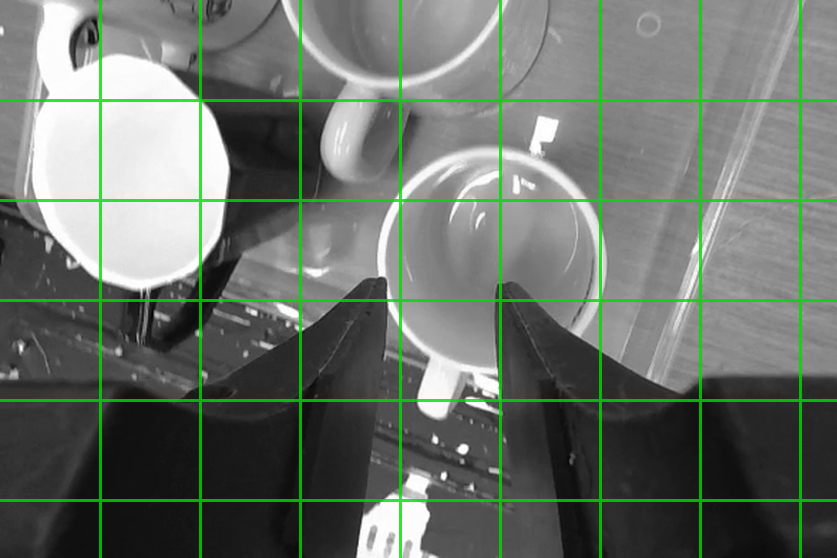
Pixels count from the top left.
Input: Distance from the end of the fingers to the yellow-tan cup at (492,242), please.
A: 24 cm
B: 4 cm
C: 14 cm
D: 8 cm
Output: C
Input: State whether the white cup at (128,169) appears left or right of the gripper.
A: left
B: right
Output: A
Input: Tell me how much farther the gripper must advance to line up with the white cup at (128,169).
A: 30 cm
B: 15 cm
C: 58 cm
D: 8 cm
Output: D
